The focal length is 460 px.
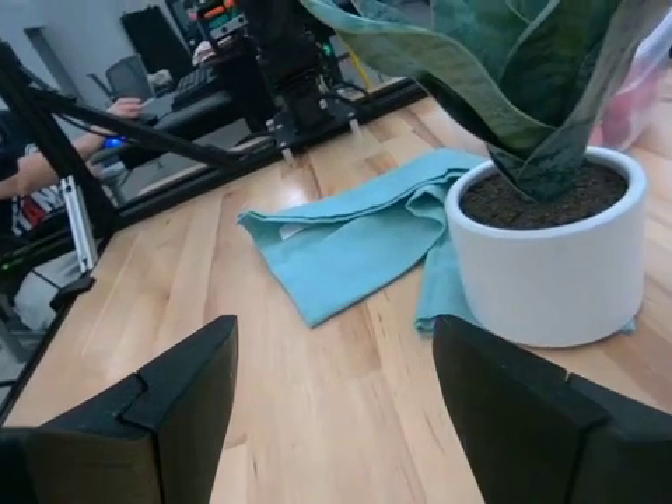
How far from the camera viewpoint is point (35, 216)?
0.768 meters

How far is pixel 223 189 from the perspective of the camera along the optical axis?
0.690 metres

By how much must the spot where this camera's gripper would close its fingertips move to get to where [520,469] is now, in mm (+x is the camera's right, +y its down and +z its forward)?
(29, 17, -33)

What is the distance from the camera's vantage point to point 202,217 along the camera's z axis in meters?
0.629

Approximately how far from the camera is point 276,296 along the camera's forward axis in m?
0.397

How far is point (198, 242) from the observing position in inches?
22.12

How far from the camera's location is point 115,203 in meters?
0.710

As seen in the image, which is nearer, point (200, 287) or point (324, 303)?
point (324, 303)

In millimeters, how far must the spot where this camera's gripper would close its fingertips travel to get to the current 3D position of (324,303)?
249

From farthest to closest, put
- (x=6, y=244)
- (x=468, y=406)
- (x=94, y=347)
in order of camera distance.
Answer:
(x=6, y=244) > (x=94, y=347) > (x=468, y=406)

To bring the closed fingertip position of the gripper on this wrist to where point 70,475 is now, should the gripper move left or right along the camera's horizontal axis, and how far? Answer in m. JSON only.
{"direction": "left", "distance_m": 0.023}

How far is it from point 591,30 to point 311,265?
0.900ft

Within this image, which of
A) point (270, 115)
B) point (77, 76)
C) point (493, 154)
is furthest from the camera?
point (77, 76)

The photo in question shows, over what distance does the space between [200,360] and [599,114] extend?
203 millimetres

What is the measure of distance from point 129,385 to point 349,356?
249 mm

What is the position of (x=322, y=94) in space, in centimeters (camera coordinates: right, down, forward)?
(-2.1, -23.7, 68.6)

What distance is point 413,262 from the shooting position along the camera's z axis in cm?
36.1

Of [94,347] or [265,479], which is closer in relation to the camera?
[265,479]

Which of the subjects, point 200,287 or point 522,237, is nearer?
point 522,237

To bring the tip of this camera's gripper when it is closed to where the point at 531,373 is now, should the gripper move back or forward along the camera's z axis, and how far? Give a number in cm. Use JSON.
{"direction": "back", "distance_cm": 3.2}

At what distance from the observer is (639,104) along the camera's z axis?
0.369 m

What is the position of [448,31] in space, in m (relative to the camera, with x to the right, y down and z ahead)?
(0.051, -0.101, 0.212)

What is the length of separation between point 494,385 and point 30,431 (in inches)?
2.89

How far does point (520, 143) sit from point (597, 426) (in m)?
0.178

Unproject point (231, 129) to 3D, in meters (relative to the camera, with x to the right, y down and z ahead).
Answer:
(-0.237, -0.277, 1.011)

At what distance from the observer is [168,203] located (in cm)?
71.2

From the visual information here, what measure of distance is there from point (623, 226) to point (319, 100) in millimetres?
540
